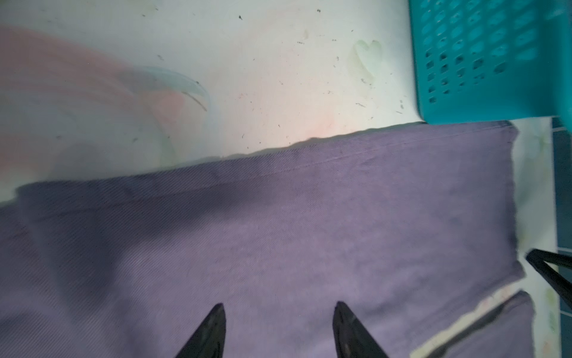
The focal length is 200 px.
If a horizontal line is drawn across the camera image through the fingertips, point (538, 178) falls above it.
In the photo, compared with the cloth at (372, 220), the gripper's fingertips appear lower.
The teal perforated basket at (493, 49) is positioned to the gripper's right.
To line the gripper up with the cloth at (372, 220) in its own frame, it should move 93 mm to the right and 22 mm down.
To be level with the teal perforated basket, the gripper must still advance 127 mm.
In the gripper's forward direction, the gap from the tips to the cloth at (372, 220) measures 101 mm.
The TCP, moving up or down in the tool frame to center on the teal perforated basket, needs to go 112 mm up.
